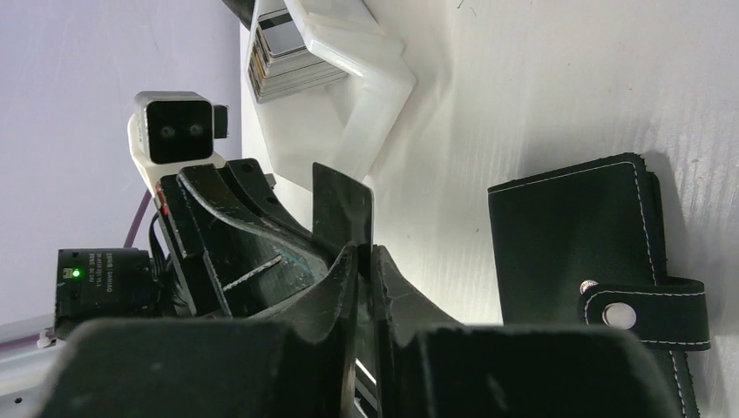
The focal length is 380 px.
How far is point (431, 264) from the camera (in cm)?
26.3
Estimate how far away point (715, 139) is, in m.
0.128
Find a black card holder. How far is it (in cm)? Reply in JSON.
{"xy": [576, 215], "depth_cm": 15.6}
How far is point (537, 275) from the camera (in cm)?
17.4
